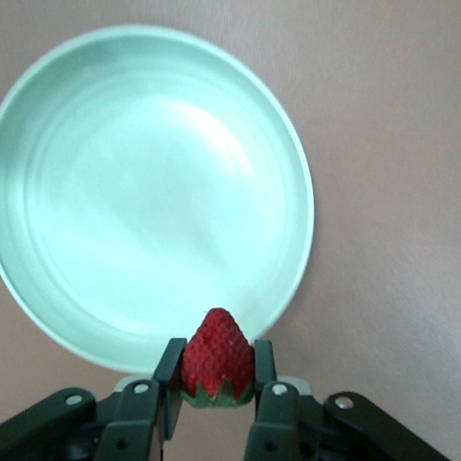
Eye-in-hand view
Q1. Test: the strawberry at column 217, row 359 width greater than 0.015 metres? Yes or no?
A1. yes

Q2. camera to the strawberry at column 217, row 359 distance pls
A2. 132 millimetres

